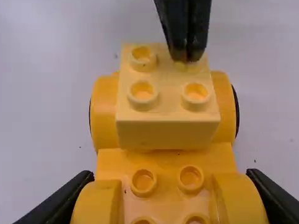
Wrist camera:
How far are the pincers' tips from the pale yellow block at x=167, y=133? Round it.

Close to 0.03 meters.

